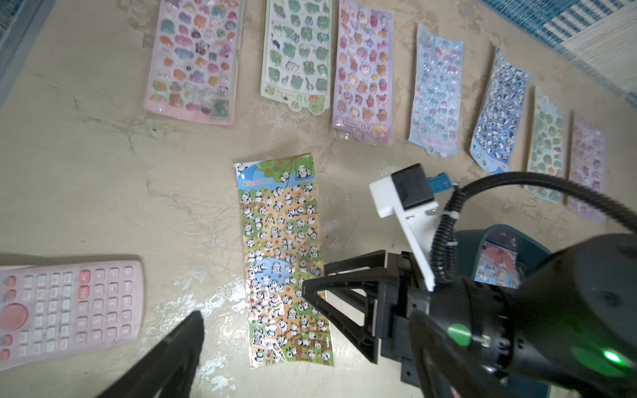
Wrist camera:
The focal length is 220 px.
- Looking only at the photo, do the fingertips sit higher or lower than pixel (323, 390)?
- In the photo, the fingertips appear higher than pixel (323, 390).
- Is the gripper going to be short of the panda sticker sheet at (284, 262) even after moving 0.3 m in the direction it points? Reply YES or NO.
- NO
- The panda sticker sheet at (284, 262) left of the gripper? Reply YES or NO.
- YES
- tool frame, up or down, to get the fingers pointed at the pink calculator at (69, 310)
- For pointing at the pink calculator at (69, 310), the required vertical shift in gripper coordinates is down.
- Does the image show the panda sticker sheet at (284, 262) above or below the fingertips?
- In the image, the panda sticker sheet at (284, 262) is above the fingertips.
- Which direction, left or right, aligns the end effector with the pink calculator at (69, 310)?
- It's left for the pink calculator at (69, 310).
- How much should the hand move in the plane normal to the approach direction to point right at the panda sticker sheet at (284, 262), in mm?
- It's 29 mm to the left and 108 mm down.
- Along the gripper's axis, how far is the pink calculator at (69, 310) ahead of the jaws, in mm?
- Still 76 mm.
